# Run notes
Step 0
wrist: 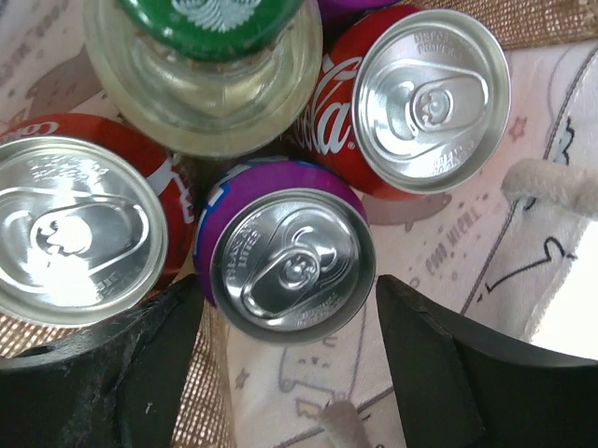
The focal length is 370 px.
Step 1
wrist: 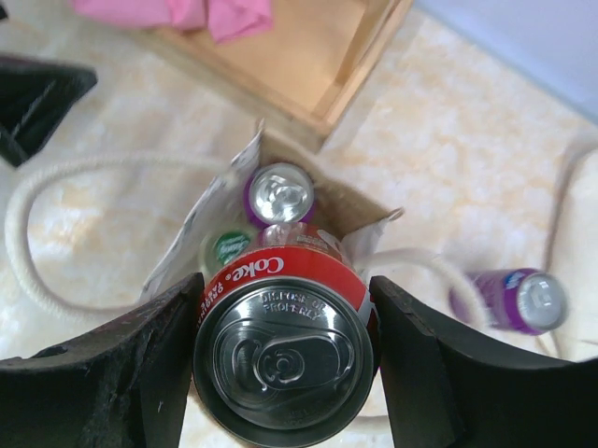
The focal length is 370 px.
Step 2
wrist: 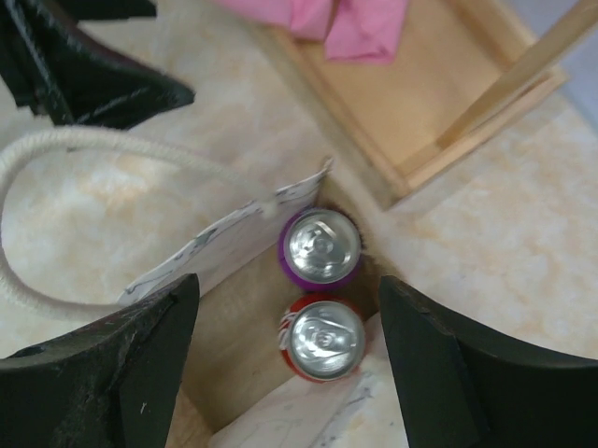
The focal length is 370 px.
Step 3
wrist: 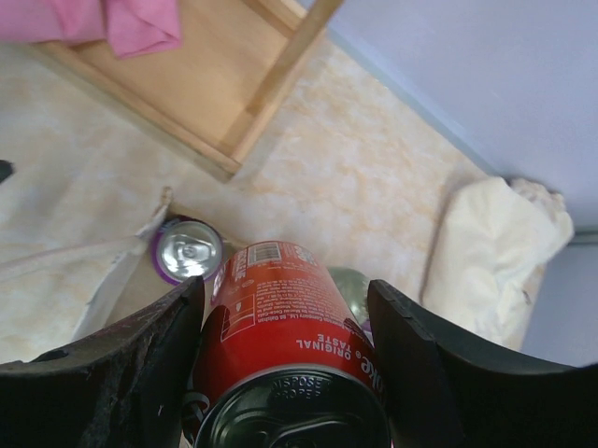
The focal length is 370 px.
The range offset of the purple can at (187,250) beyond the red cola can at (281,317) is 21.4 centimeters.
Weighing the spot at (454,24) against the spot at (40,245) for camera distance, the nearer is the spot at (40,245).
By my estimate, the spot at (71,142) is 39.2 centimeters from the camera.
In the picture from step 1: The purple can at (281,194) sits 31.5 centimeters from the camera.
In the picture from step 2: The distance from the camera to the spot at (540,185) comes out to 41.1 centimeters.
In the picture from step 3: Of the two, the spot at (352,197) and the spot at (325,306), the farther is the spot at (352,197).
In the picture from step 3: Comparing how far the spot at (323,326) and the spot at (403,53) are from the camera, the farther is the spot at (403,53).
